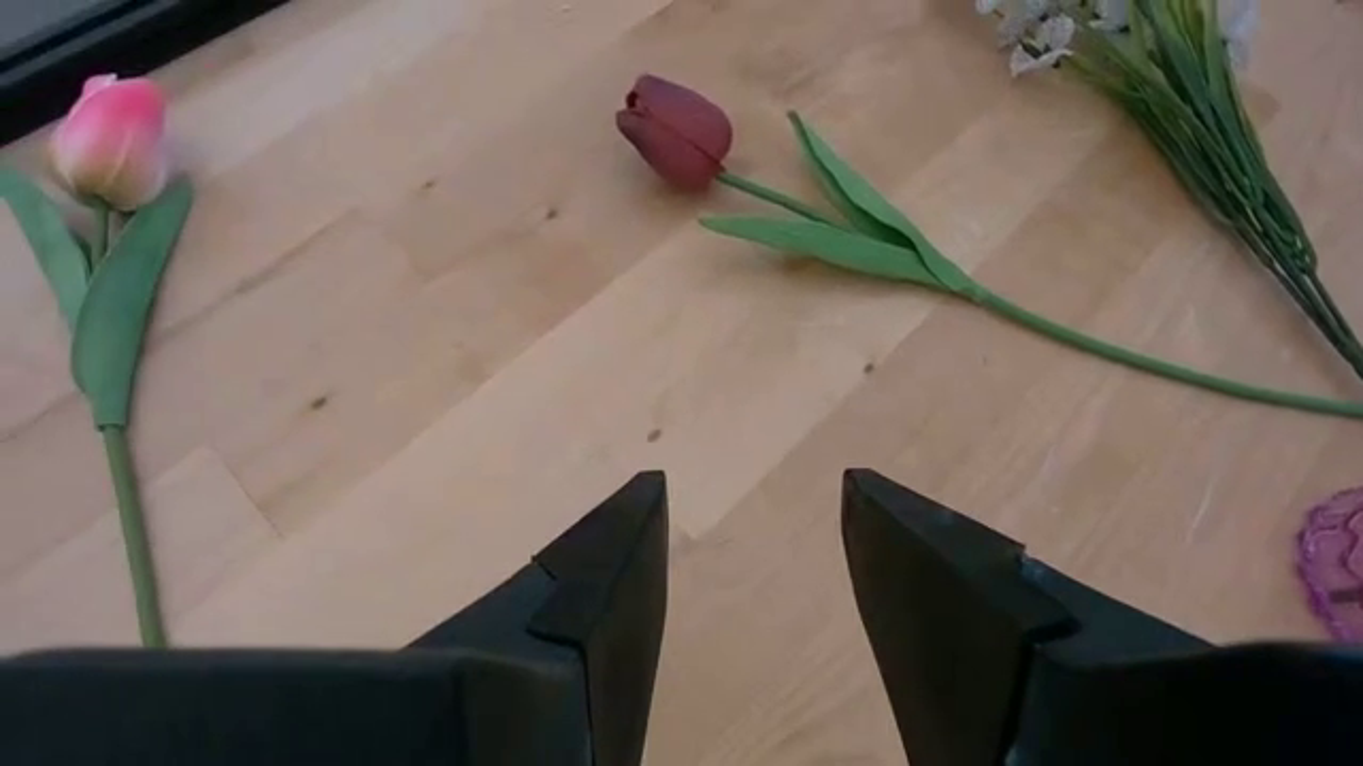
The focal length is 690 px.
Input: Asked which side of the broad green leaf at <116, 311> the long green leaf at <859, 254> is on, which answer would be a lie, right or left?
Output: left
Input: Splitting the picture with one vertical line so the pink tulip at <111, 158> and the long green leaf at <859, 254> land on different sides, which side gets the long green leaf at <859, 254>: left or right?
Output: right
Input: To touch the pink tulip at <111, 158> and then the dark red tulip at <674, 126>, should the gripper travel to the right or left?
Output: right
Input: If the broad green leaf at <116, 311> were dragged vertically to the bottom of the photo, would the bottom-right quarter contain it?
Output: no
